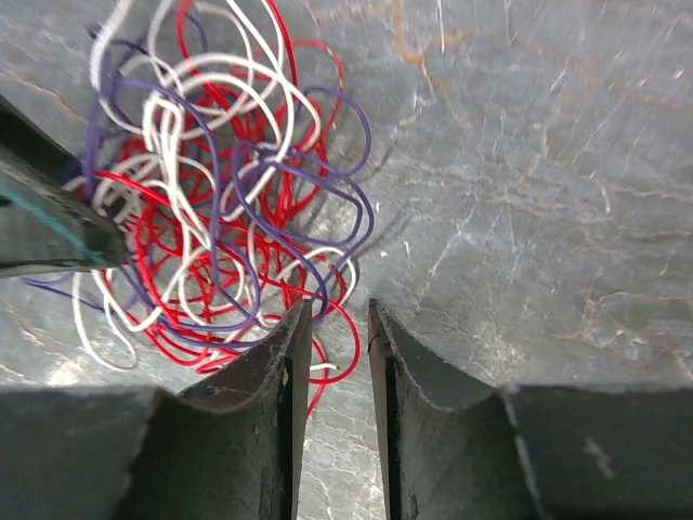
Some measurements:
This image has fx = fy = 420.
The actual distance between point (x=349, y=130) and point (x=574, y=369) is close to 14 centimetres.
The distance from the camera to point (x=284, y=24) exceeds that to point (x=399, y=328) by 8 centimetres.
The camera's distance to point (x=445, y=243) comes out to 18 centimetres.
